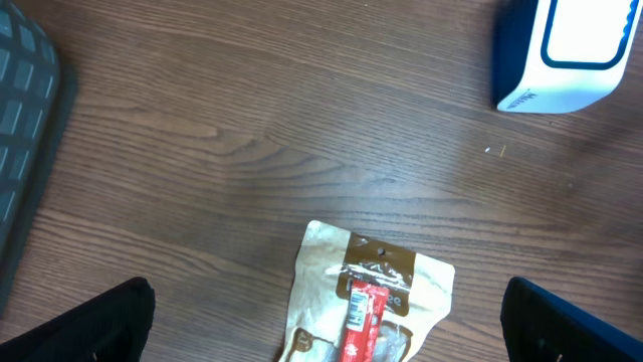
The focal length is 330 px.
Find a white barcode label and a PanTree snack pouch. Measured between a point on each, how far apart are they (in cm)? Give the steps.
White barcode label: at (358, 303), depth ≈ 30.7 cm
PanTree snack pouch: at (343, 257), depth ≈ 32.7 cm
Offset across the image ≈ 4.0 cm
Depth offset = 32.7 - 30.7 = 2.0 cm
Distance = √(offset across the image² + depth offset²) = √(4.0² + 2.0²) = 4.5 cm
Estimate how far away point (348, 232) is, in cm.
33.1
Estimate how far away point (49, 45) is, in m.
0.304
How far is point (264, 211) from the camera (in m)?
0.329
